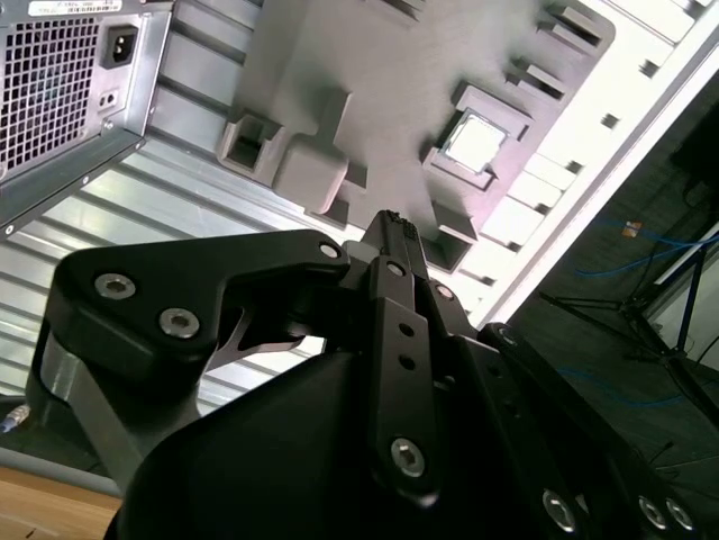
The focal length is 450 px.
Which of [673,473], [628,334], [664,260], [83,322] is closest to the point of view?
[83,322]

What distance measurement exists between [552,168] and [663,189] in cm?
113.8

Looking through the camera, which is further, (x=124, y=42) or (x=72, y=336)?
(x=124, y=42)

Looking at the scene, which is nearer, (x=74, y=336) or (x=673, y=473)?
(x=74, y=336)

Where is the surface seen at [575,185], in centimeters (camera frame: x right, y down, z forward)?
(17.4, -6.6, 35.3)

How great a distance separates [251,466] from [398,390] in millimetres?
28

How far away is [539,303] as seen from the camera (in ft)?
4.668

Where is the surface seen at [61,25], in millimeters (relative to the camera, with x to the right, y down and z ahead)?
(-145, -118, 214)

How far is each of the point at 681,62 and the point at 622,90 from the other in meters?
0.039

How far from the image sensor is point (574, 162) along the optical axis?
13.54 inches

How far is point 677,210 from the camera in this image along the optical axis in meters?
1.260

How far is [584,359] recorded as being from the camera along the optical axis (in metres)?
1.547

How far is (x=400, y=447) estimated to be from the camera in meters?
0.067

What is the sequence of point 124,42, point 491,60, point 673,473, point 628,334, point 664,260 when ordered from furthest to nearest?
point 673,473, point 628,334, point 664,260, point 491,60, point 124,42

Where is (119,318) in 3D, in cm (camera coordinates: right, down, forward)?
(-3.8, 0.8, 6.9)

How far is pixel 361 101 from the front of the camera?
31.9 cm

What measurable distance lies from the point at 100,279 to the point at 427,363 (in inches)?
2.43

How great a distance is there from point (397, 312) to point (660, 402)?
1995 mm

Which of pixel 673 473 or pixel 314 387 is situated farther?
pixel 673 473

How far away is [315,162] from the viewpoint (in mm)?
200

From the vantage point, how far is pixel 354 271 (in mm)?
124

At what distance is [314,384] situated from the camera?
7.9 cm

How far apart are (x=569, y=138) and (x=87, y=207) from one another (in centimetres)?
39.7
